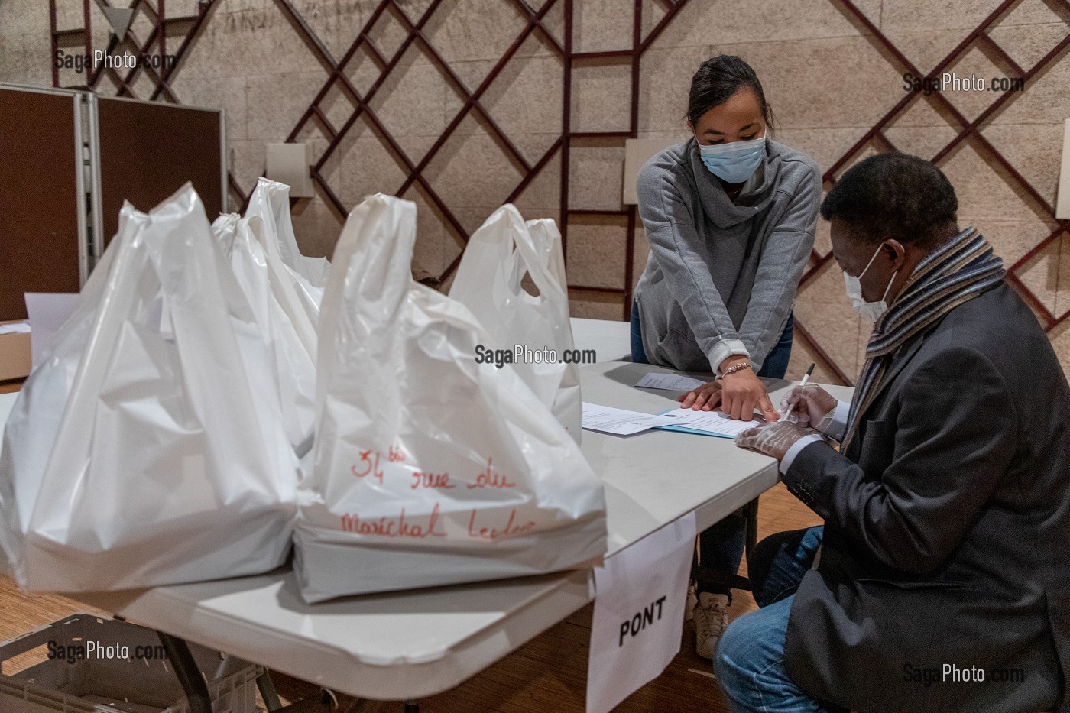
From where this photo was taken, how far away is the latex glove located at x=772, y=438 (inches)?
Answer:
About 82.7 inches
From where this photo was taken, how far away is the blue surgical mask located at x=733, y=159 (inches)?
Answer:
About 105.0 inches
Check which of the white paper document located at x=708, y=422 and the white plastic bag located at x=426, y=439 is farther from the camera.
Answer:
The white paper document
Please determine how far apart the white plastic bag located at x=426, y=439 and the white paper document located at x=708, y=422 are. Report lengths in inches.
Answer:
About 35.8 inches
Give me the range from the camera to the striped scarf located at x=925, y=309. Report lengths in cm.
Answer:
About 191.7 centimeters
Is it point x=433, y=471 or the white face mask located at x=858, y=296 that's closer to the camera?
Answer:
Point x=433, y=471
